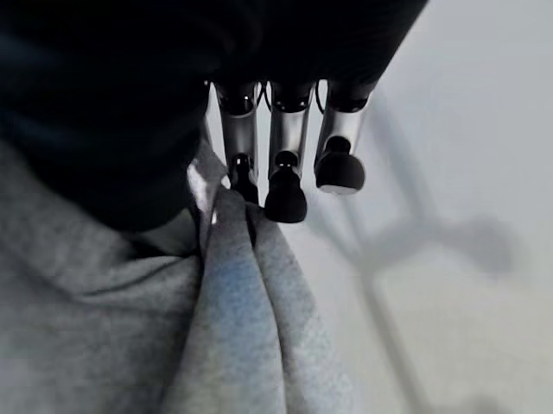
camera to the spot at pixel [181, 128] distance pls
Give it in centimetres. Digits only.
6.9
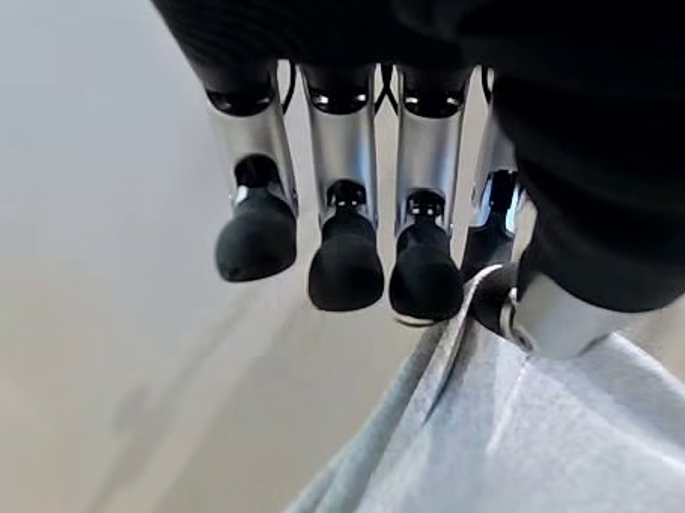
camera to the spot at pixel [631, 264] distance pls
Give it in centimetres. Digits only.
7.3
